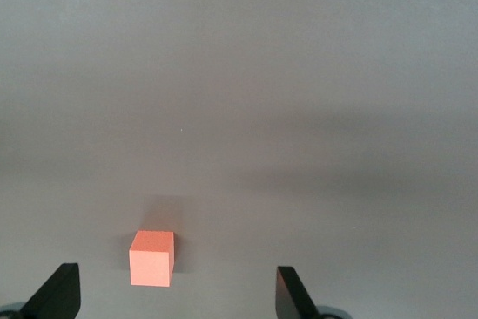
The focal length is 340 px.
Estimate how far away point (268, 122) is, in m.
0.50
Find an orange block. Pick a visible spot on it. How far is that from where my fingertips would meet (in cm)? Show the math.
Where the fingertips would meet: pixel (181, 272), depth: about 16.4 cm
Orange block: pixel (151, 250), depth: about 51.4 cm
Ahead = object depth - fingertip depth = 51.4 - 16.4 = 35.0 cm
Right of the fingertips: about -6.8 cm
Down from the fingertips: about 9.4 cm
Straight-line distance = sqrt(ahead^2 + right^2 + down^2) = sqrt(35.0^2 + (-6.8)^2 + 9.4^2) = 36.9 cm
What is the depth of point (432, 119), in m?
0.49
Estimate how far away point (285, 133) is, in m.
0.50
